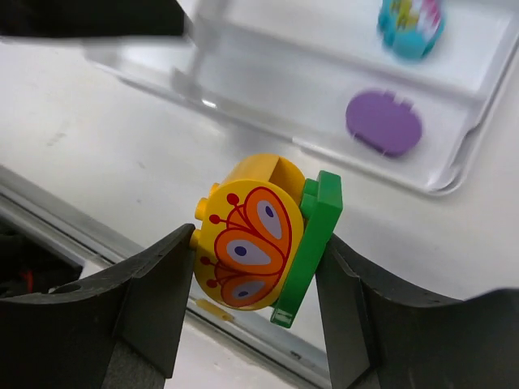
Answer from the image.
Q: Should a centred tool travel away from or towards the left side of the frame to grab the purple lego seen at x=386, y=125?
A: away from
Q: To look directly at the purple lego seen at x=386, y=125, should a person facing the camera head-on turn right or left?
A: left
